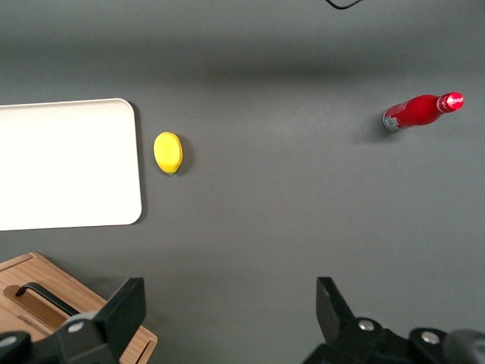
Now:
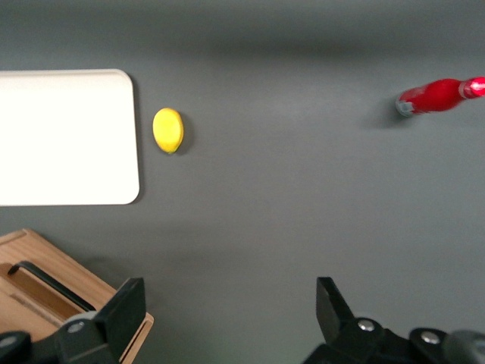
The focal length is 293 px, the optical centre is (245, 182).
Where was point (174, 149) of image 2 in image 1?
[174, 170]
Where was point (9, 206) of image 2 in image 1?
[16, 230]
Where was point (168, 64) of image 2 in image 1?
[167, 91]
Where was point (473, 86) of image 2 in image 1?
[448, 100]
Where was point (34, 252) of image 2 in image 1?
[40, 275]
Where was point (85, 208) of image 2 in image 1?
[89, 230]
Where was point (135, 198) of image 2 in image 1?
[138, 218]
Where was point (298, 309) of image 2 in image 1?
[300, 323]
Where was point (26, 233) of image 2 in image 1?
[33, 257]
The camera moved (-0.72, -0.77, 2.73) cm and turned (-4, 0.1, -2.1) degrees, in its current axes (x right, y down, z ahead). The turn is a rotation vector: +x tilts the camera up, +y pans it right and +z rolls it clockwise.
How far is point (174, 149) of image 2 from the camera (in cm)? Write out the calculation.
Match in image 1: (174, 170)
Lens distortion: small
Without the rotation = (174, 170) rotated by (4, -0.1, 2.1) degrees = (174, 147)
Shift in y = 147 − 149 = -2 px, too small to triangulate
Estimated depth ≈ 58.4 cm
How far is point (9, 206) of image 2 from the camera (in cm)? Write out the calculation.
Match in image 1: (16, 230)
Lens distortion: small
Without the rotation = (16, 230) rotated by (4, -0.1, 2.1) degrees = (16, 201)
Shift in x = 16 − 9 = 7 px, too small to triangulate
Estimated depth ≈ 62.1 cm
